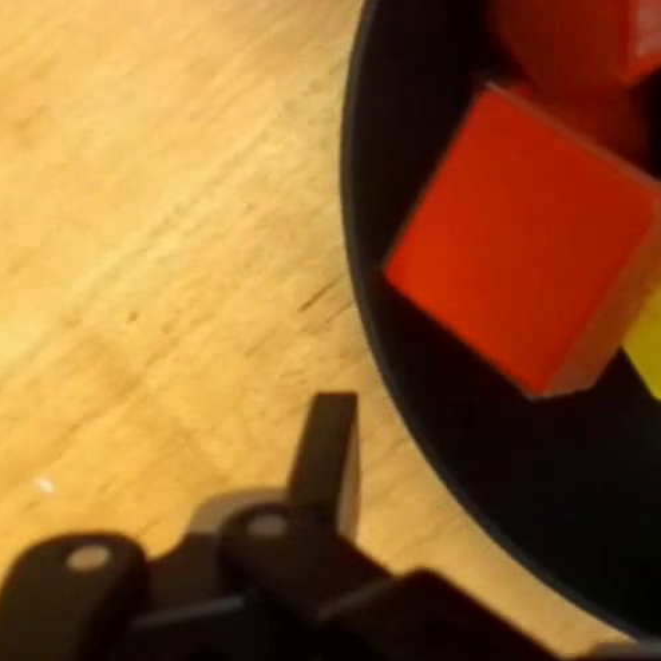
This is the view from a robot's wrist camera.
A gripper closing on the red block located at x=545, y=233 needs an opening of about 4.1 cm.
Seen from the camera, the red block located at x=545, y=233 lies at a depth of 15.5 cm.
